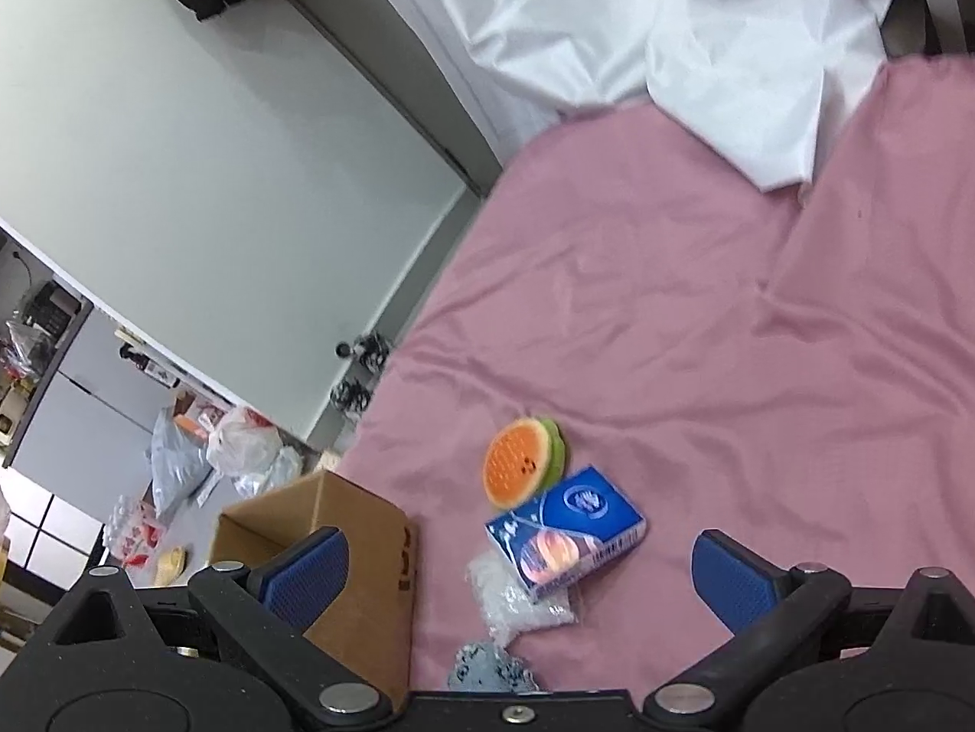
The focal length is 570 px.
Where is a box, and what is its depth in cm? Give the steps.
Location: (572, 528)
Endpoints: (512, 563), (625, 498)
Size in the image = √((625 − 512)² + (563 − 498)²) = 130 px
Physical size ≈ 7.1 cm
Distance from the camera = focal length × physical size ÷ size in the image = 570 × 7.1 ÷ 130 = 31.1 cm
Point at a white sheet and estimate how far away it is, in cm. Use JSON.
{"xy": [738, 7], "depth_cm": 47.5}
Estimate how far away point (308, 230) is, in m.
1.408
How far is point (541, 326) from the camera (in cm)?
45.5
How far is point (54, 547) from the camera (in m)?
2.200
